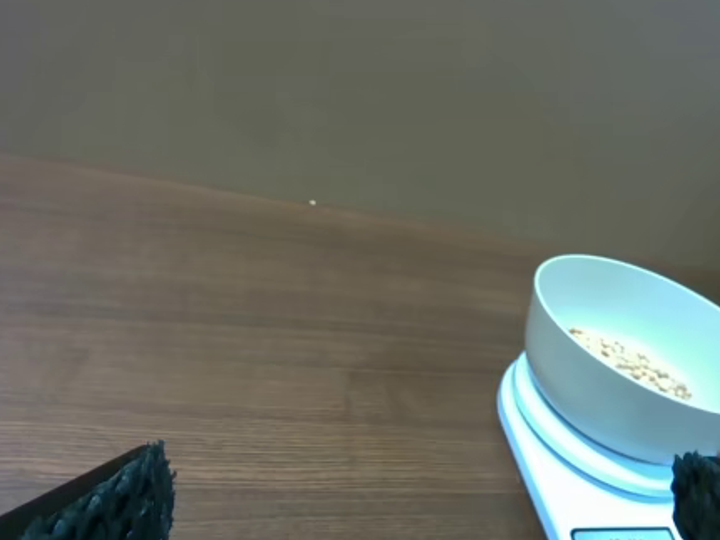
The gripper needs to line up with the bowl located at (600, 295); what side-to-side move does that take? Roughly is fine.
Answer:
The lateral offset of the bowl located at (600, 295) from the gripper fingertips is 13 cm right.
Please tell me the depth of the bowl located at (600, 295) as seen from the camera. Roughly is fine.
Answer:
The bowl located at (600, 295) has a depth from the camera of 42 cm.
